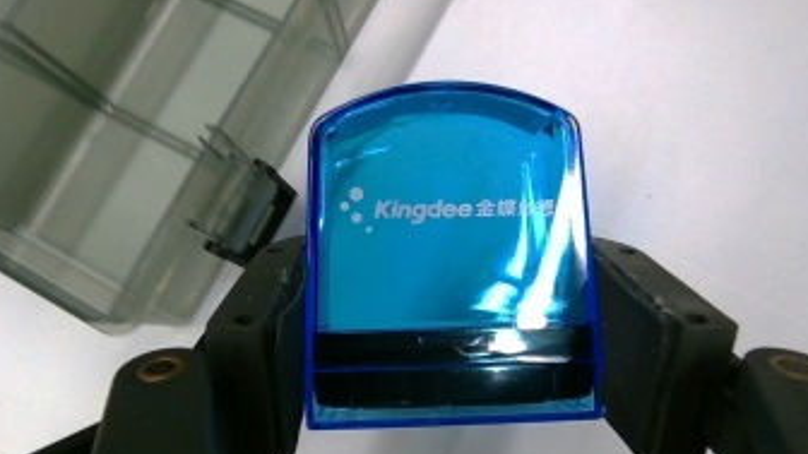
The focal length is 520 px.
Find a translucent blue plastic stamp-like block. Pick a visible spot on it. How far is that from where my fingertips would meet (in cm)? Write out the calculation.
Where the fingertips would meet: at (458, 306), depth ≈ 11.2 cm
Translucent blue plastic stamp-like block: at (450, 339), depth ≈ 8.1 cm
Ahead = object depth − fingertip depth = 8.1 − 11.2 = -3.1 cm
Right of the fingertips ≈ -0.4 cm
Down from the fingertips ≈ 0.3 cm
Distance = √(ahead² + right² + down²) = √((-3.1)² + (-0.4)² + 0.3²) = 3.1 cm
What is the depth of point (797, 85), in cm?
15.5
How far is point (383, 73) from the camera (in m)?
0.163
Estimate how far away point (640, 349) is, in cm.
7.6
